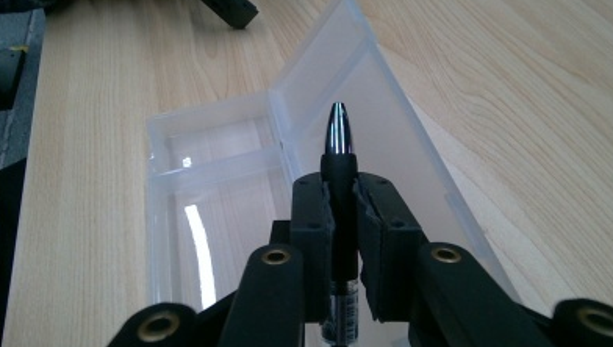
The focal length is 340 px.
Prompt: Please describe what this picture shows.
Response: A gripper holds a pen upright between its jaws above an open, translucent container on a table with a wood-grain surface.

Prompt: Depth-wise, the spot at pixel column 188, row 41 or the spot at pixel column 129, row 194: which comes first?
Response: The spot at pixel column 129, row 194

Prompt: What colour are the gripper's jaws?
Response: Black

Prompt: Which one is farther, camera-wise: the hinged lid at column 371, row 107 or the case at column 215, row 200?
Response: The hinged lid

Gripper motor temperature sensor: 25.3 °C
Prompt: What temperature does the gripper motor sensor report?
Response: 25.3 °C

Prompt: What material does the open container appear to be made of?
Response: Translucent plastic

